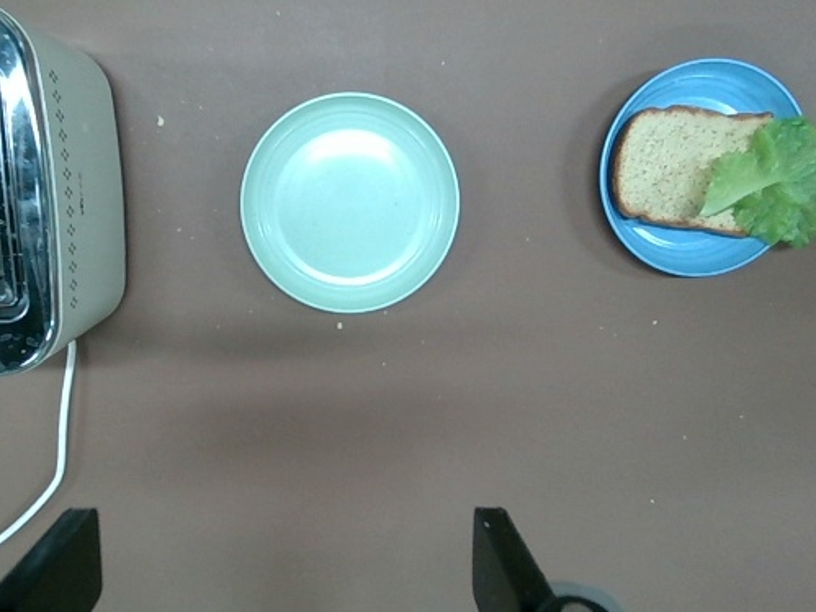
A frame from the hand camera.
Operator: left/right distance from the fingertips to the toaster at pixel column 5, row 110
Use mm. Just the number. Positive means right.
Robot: -195
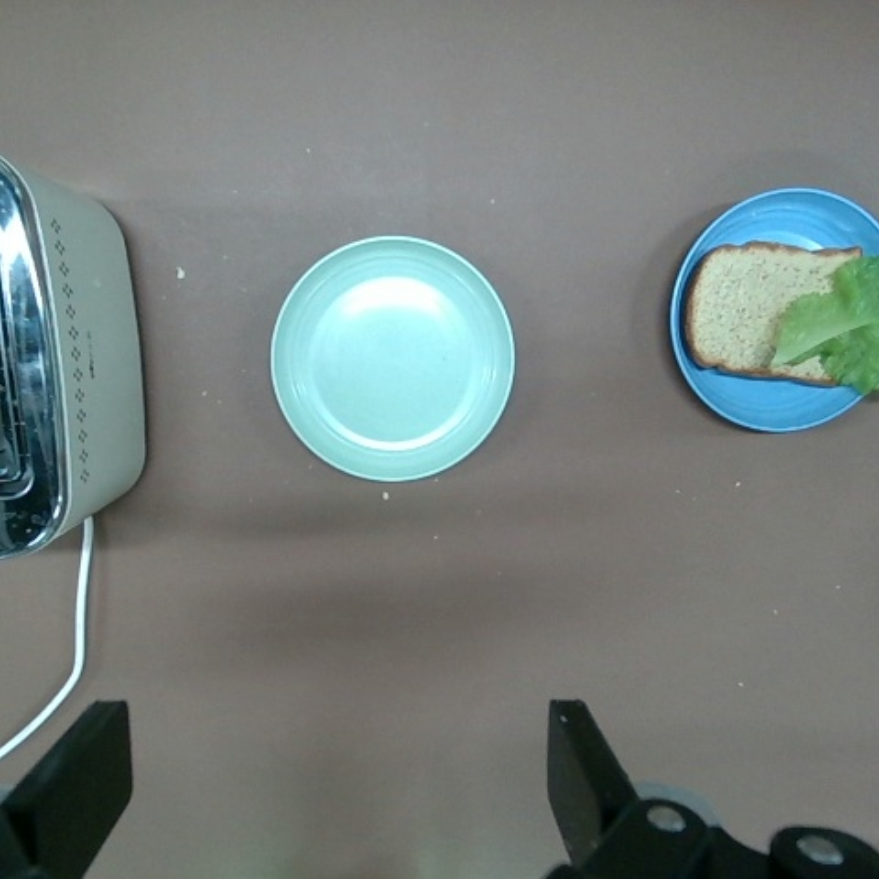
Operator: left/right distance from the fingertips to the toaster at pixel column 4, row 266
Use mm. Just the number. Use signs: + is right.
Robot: -210
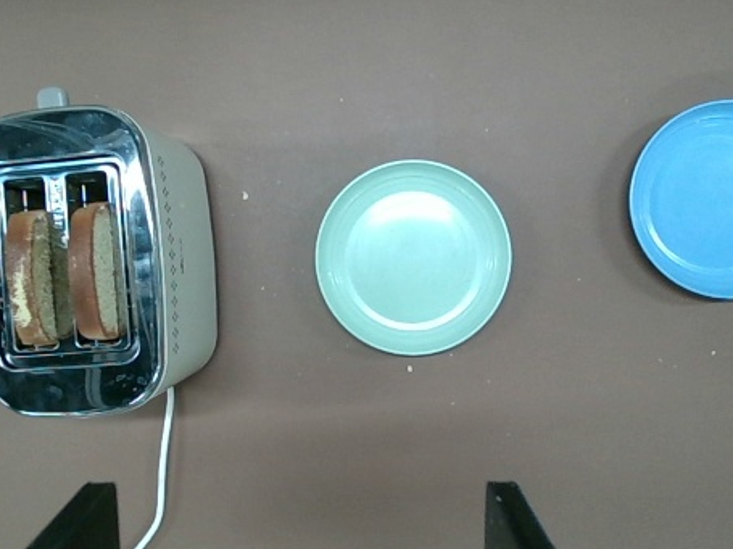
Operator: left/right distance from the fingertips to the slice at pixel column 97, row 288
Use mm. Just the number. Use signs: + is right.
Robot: -171
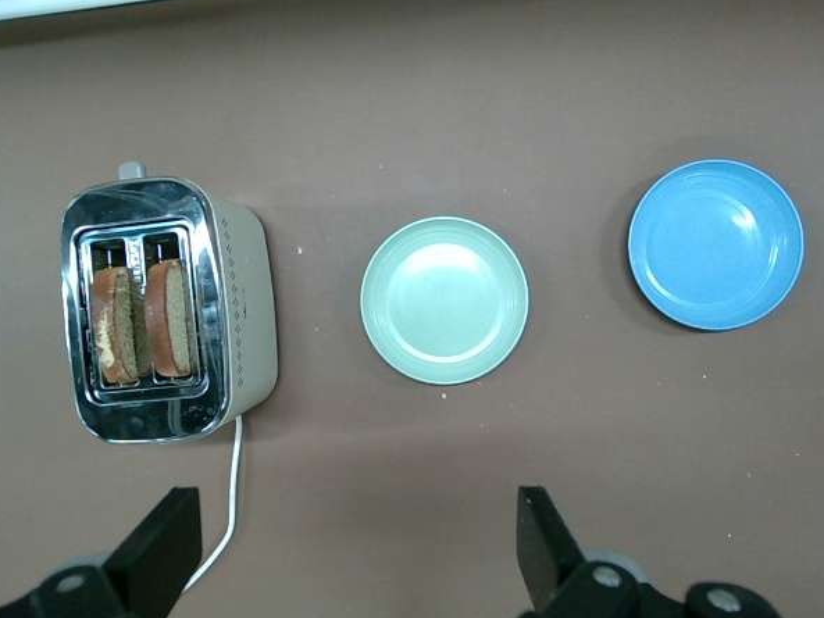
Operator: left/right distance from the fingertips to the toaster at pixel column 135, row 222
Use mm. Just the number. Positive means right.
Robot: -231
